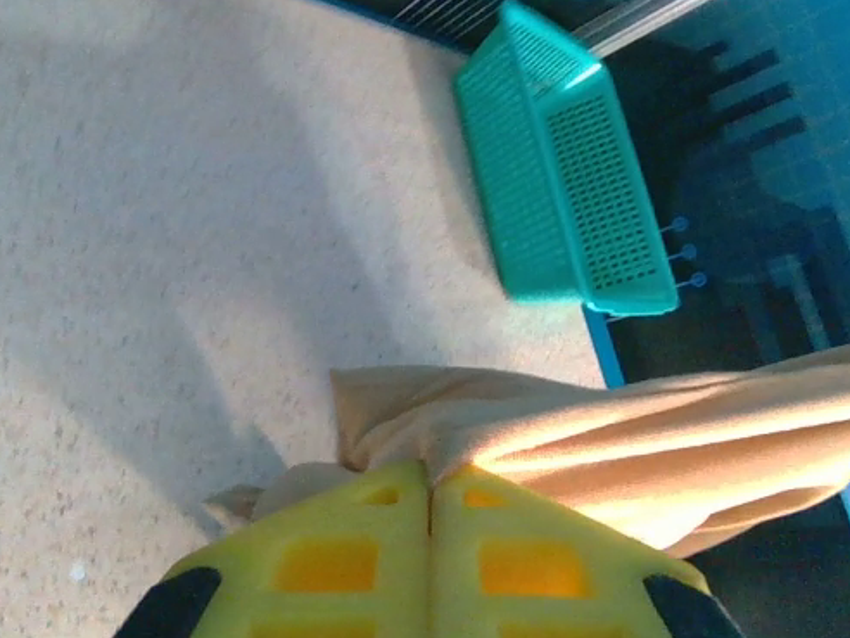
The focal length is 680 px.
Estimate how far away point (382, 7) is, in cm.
72.1
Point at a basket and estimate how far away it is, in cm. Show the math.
Location: (545, 220)
Endpoints: (503, 5), (597, 310)
Apparent size = √((597 - 503)² + (310 - 5)²) = 319 px
Real size ≈ 33.7 cm
Depth = focal length × real size / apparent size = 680 × 33.7 / 319 = 71.8 cm
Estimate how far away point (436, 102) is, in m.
0.752
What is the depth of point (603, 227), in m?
0.874
